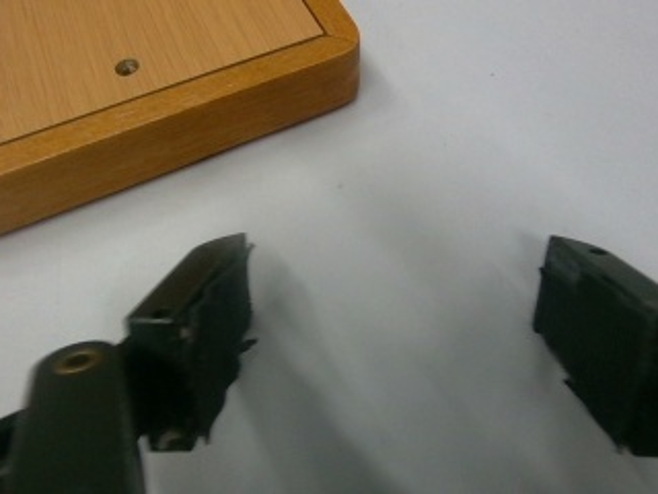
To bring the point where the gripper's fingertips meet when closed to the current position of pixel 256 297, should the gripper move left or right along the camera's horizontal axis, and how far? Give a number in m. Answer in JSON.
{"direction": "left", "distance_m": 0.035}

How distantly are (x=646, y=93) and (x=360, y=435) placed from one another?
163 millimetres

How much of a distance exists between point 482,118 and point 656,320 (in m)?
0.113

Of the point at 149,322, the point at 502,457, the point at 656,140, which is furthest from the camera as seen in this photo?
the point at 656,140

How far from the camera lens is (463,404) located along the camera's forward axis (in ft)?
0.380

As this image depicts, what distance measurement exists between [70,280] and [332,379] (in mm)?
85

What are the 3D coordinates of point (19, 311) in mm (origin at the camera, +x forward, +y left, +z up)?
(134, 91, -19)

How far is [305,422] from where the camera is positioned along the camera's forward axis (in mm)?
116

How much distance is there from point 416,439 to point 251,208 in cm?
8.5

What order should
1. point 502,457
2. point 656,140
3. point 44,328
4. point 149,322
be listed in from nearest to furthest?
1. point 149,322
2. point 502,457
3. point 44,328
4. point 656,140

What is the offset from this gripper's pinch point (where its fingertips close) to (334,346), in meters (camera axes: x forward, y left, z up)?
(0.013, 0.012, -0.019)

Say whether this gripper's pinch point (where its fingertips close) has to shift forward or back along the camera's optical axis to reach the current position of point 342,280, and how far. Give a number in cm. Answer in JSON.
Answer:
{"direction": "forward", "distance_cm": 2.2}

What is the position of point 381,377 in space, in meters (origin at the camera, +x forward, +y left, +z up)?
(0.120, -0.014, -0.035)

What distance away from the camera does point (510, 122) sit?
159mm

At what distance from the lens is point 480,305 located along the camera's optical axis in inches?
5.04

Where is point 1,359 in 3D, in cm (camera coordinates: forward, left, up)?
(12.8, 9.2, -3.1)

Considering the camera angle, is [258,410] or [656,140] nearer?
[258,410]

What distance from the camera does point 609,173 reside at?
148 millimetres

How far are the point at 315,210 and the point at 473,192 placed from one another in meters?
0.053

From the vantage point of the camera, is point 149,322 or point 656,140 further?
point 656,140

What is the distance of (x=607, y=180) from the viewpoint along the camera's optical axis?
0.480 ft

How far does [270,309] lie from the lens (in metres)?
0.131

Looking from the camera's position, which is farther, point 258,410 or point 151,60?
point 151,60

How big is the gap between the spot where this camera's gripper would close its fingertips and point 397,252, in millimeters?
27

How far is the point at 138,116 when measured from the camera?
0.450ft

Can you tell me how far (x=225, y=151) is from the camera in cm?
15.9

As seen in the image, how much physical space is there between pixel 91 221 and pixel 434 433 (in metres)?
0.124
